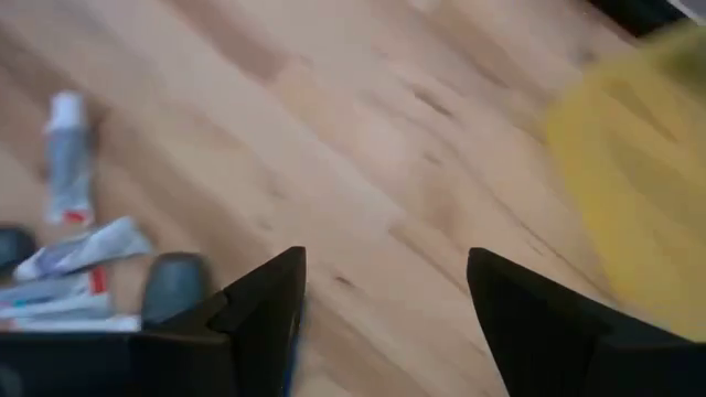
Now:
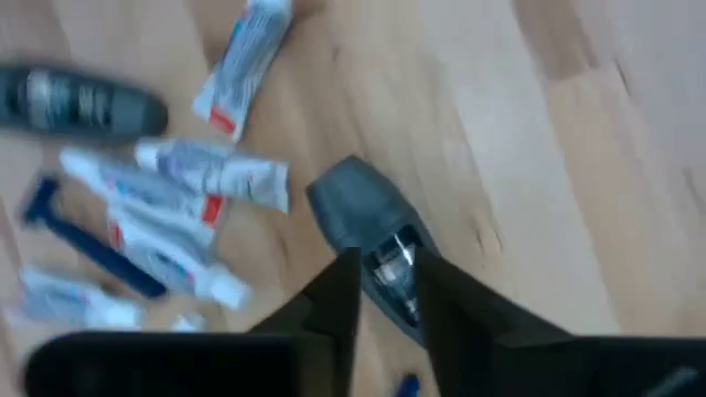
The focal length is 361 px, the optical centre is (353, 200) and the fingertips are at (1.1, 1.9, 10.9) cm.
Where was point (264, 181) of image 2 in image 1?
[121, 236]
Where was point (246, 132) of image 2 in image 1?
[96, 215]
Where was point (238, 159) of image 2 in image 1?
[94, 232]
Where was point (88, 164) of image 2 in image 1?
out of view
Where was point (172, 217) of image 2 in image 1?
[68, 303]
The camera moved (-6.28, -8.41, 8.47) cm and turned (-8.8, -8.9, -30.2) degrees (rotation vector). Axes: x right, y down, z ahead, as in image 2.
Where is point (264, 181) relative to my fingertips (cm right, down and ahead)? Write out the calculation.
Match in image 1: (121, 236)
Lens distortion: small
Corrected for the turn = (121, 236) rotated by (8.8, 8.9, 30.2) degrees = (214, 82)
Disparity in y = 82 - 181 = -99 px
Pixels from centre = 82 - 200 = -118 px
Depth = (focal length × move down - pixels from centre × move ahead) / disparity = (361 × (-8.41) - (-118) × 8.47) / (-99) = (-3036.01 - (-999.46)) / (-99) = -2036.55 / (-99) = 20.6 cm
Right of the camera = (x - centre x) × depth / focal length = (264 - 353) × 20.6 / 361 = -5.1 cm
Down from the camera = (y - centre y) × depth / focal length = (181 - 200) × 20.6 / 361 = -1.1 cm
Offset = (right, down, depth) - fingertips = (-5.1, -1.1, 20.6) - (1.1, 1.9, 10.9) = (-6.2, -3.0, 9.7) cm
Between the fingers? no
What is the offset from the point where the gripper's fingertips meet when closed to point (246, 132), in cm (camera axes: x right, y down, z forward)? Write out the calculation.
Match in image 1: (96, 215)
Lens distortion: small
Corrected for the turn = (96, 215) rotated by (8.8, 8.9, 30.2) degrees = (203, 52)
Disparity in y = 52 - 132 = -80 px
Pixels from centre = 52 - 200 = -148 px
Depth = (focal length × move down - pixels from centre × move ahead) / disparity = (361 × (-8.41) - (-148) × 8.47) / (-80) = (-3036.01 - (-1253.56)) / (-80) = -1782.45 / (-80) = 22.3 cm
Right of the camera = (x - centre x) × depth / focal length = (246 - 353) × 22.3 / 361 = -6.6 cm
Down from the camera = (y - centre y) × depth / focal length = (132 - 200) × 22.3 / 361 = -4.2 cm
Offset = (right, down, depth) - fingertips = (-6.6, -4.2, 22.3) - (1.1, 1.9, 10.9) = (-7.7, -6.1, 11.4) cm
Between the fingers? no
